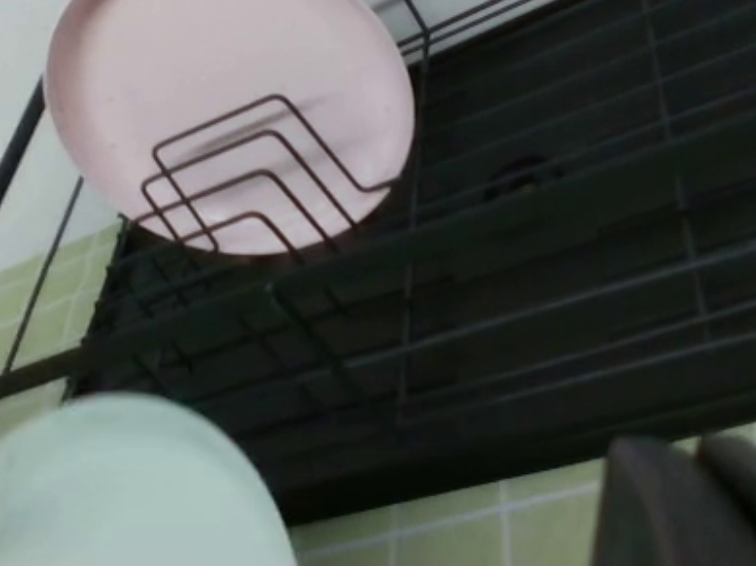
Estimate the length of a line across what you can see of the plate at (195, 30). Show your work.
Real span ≈ 19.3 cm
Edges: (47, 97), (412, 97)
Apparent span = 412 - 47 = 365 px
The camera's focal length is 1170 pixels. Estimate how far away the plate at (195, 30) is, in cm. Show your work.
Depth = focal length × real span / apparent span = 1170 × 19.3 / 365 = 61.9 cm
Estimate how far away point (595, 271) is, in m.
0.513
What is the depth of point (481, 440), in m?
0.480
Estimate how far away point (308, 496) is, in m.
0.519
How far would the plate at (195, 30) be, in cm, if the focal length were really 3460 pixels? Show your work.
Depth = focal length × real span / apparent span = 3460 × 19.3 / 365 = 183.0 cm
